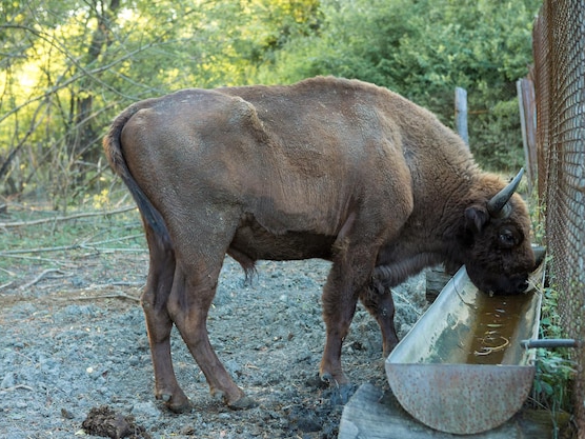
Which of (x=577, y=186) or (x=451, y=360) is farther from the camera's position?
(x=451, y=360)

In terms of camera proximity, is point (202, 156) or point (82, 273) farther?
point (82, 273)

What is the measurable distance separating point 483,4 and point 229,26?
6.14 meters

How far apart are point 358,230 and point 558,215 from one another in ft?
4.71

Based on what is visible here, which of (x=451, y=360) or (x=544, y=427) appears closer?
(x=544, y=427)

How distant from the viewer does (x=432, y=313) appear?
5.06 metres

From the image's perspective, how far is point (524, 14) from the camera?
15.8 m

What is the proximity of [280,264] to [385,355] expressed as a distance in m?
3.58

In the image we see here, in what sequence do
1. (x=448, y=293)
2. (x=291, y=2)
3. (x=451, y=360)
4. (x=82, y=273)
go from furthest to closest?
(x=291, y=2)
(x=82, y=273)
(x=448, y=293)
(x=451, y=360)

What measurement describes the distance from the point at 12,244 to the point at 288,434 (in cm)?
722

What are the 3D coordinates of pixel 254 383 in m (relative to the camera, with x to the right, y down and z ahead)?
(-0.29, 1.23, 5.66)

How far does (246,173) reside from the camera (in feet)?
17.2

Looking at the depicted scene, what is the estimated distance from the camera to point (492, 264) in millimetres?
6328

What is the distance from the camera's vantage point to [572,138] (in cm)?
433

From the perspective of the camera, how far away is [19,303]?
773 centimetres

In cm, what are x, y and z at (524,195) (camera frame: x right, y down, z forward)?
(413, -43, 1338)

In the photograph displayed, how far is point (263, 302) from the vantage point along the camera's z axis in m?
7.75

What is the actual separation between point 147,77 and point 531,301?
9.65 meters

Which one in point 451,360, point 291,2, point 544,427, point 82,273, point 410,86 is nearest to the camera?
point 544,427

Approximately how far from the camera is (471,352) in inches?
205

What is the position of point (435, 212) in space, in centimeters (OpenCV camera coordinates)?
(117, -6, 620)

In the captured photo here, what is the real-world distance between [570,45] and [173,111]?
260 cm

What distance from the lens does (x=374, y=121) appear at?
587 cm
